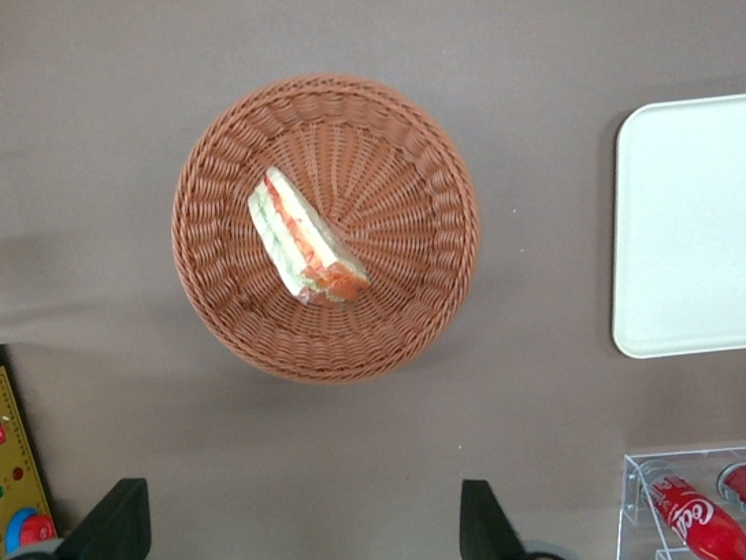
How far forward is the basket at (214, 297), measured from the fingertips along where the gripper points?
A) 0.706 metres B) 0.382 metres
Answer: B) 0.382 metres
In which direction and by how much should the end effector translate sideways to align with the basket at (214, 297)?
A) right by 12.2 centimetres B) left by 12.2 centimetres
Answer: B) left by 12.2 centimetres
